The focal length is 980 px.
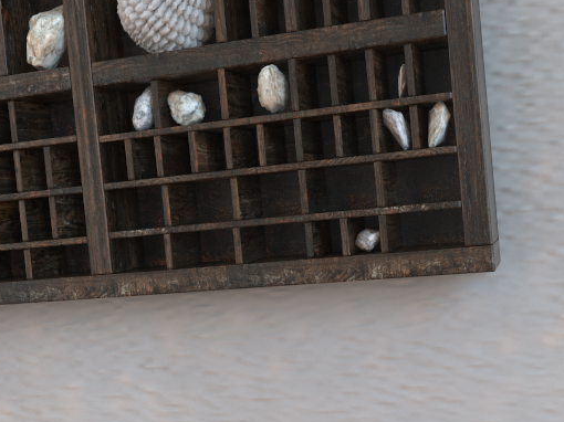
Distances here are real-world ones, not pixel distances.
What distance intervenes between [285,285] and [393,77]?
0.14 metres

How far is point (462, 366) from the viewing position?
0.59 meters

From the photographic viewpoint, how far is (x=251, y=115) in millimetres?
616

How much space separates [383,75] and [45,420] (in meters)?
0.33

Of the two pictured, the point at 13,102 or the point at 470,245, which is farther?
the point at 13,102

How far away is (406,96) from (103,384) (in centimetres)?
28

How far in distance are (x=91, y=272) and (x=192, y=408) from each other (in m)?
0.12

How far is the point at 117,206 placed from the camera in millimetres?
612

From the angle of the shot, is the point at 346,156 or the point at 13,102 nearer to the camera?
the point at 346,156

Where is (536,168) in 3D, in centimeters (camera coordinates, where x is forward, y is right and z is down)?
(59, 15, -2)

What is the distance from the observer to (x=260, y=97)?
0.57 metres

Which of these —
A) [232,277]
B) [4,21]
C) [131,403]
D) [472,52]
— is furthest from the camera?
[131,403]

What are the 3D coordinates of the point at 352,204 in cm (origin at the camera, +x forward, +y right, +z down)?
(61, 4, 0)

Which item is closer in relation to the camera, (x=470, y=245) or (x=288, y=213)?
(x=470, y=245)

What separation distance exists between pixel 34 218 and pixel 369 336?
23 centimetres

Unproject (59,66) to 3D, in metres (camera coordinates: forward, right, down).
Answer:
(0.66, -0.15, -0.10)

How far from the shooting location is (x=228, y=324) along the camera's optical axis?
0.64 meters

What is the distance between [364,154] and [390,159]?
56mm

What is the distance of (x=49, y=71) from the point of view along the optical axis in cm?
60

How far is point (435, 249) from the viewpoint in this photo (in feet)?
1.79

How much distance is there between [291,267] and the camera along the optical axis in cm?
57

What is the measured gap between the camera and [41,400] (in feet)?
2.20

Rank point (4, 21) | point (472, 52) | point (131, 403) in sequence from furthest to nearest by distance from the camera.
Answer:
point (131, 403)
point (4, 21)
point (472, 52)
